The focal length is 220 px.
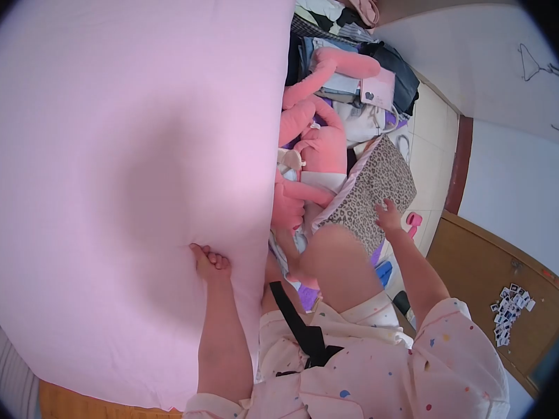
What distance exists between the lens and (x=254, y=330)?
0.65 m

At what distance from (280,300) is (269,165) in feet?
1.04

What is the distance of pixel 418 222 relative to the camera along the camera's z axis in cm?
169.5

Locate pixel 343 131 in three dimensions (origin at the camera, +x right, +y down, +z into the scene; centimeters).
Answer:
(29.1, -35.1, 90.1)

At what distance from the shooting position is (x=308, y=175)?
97.5 centimetres

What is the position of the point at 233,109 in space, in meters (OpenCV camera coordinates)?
(-0.091, -0.202, 0.393)

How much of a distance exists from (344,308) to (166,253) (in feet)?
1.46

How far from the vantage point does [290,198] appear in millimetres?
978

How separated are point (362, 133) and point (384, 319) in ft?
3.02

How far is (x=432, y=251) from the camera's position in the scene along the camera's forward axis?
2.26 meters

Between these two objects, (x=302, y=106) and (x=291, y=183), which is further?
(x=291, y=183)

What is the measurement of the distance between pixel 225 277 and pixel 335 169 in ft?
2.23

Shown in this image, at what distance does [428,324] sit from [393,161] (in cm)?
90.4

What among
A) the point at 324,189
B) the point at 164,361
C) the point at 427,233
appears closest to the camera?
the point at 164,361

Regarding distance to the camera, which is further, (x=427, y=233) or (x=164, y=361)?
(x=427, y=233)

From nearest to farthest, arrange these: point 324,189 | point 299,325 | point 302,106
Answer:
1. point 299,325
2. point 302,106
3. point 324,189

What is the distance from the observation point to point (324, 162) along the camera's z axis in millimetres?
907

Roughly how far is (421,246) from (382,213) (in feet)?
7.38

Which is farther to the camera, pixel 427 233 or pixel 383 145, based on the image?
pixel 427 233

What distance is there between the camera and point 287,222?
1.01 m

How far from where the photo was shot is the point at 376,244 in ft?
3.21

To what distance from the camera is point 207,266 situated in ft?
1.67

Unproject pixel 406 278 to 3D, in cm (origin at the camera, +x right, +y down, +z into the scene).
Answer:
(27.7, 14.7, 39.0)
